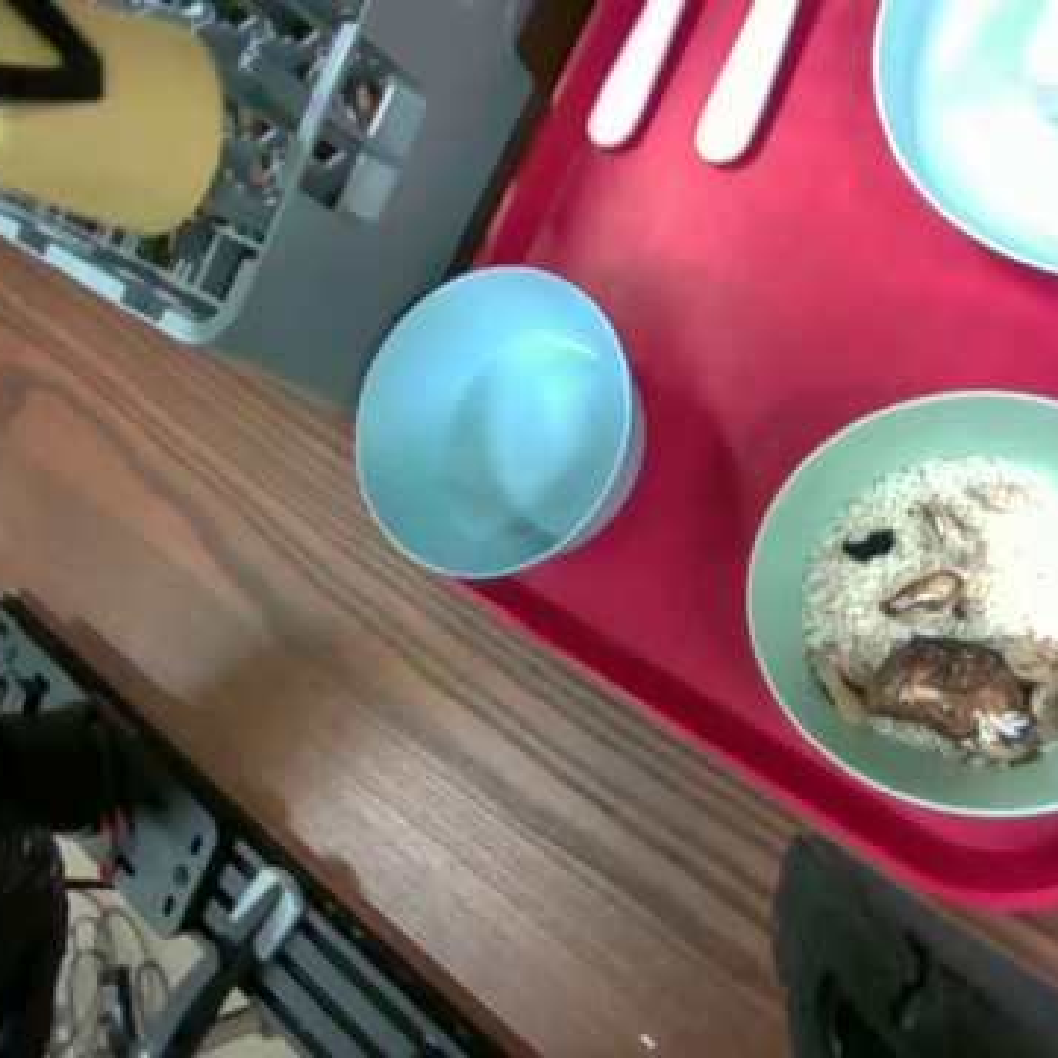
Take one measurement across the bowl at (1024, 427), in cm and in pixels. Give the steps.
Real span ≈ 12.1 cm
Edge pixels: (993, 392), (993, 815)
Apparent span = 815 − 392 = 423 px
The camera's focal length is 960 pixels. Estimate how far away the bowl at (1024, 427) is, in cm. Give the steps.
Distance = focal length × real span / apparent span = 960 × 12.1 / 423 = 27.5 cm
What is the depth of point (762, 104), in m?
0.355
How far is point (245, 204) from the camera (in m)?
0.484
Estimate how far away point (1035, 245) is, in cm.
29.8
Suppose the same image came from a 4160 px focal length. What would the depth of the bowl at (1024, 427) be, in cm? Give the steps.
Distance = focal length × real span / apparent span = 4160 × 12.1 / 423 = 119.0 cm
